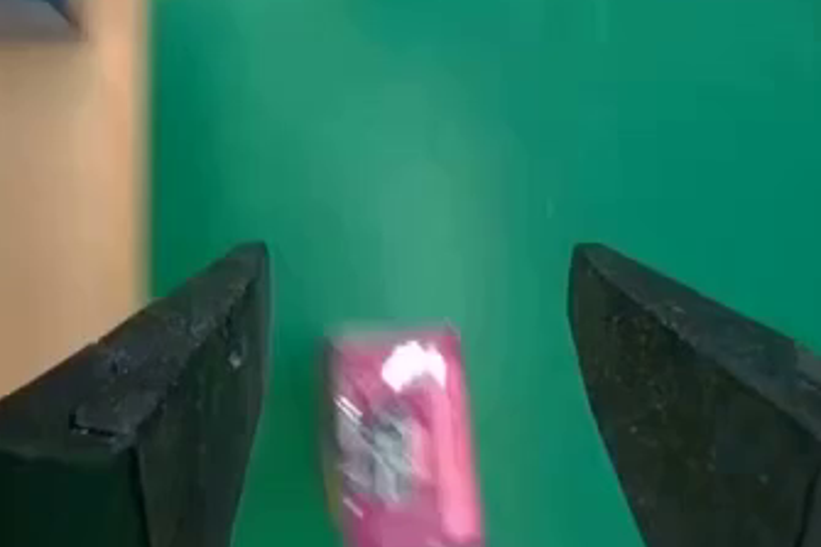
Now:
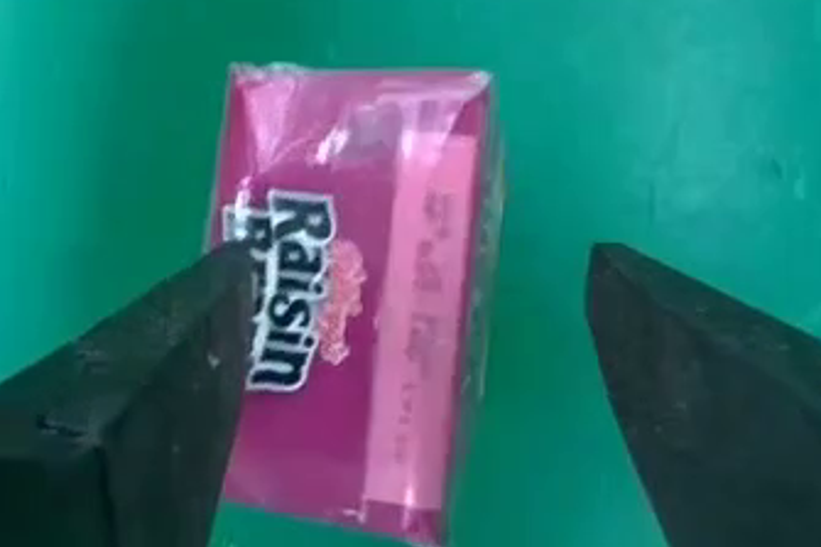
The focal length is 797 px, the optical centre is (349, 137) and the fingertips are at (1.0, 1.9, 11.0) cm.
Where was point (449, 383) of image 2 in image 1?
[473, 480]
